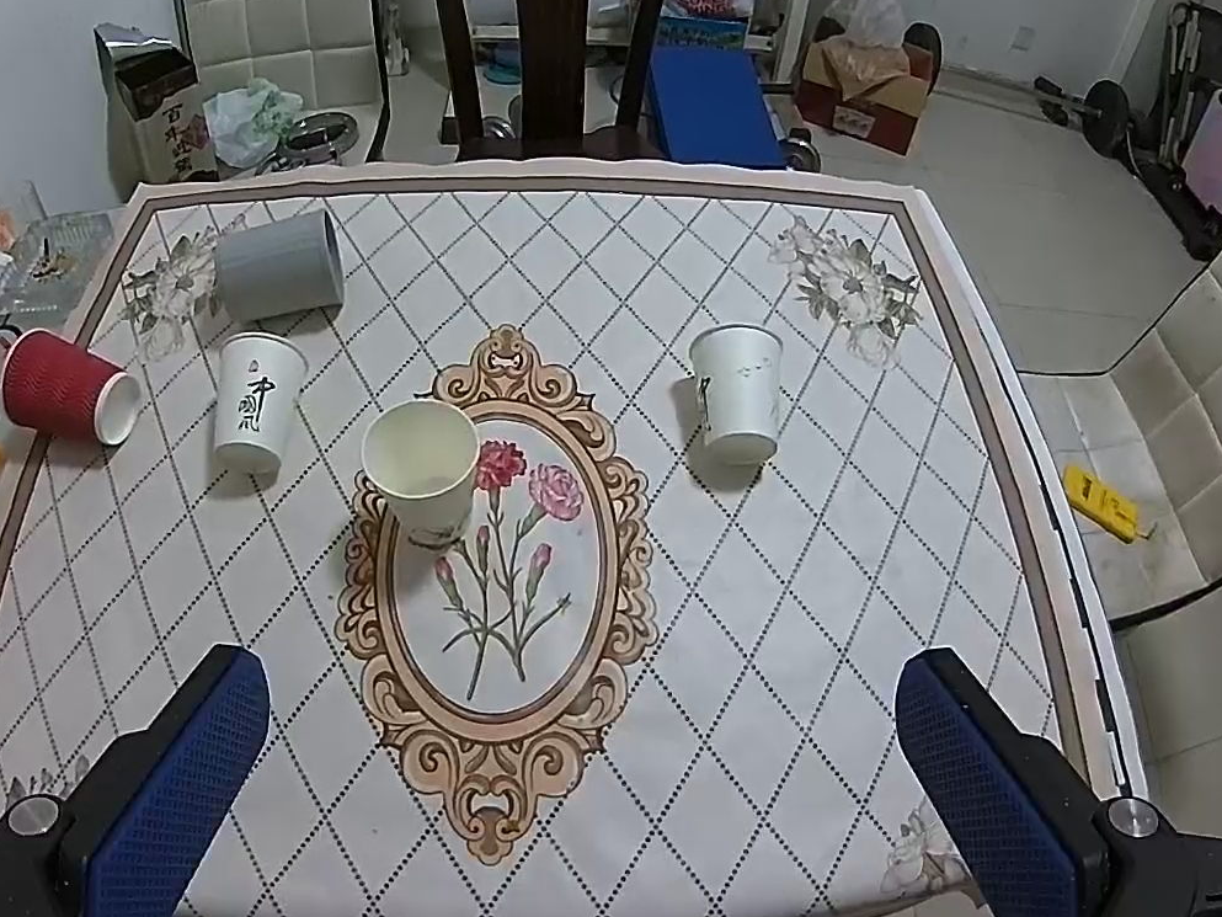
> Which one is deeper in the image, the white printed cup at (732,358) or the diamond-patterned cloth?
The white printed cup is the more distant one.
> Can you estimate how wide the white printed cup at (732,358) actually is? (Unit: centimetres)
Something like 6.1 cm.
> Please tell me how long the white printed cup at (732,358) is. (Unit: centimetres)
Roughly 10.4 cm.
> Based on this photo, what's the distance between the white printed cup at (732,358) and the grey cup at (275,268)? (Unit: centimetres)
They're about 37.8 cm apart.
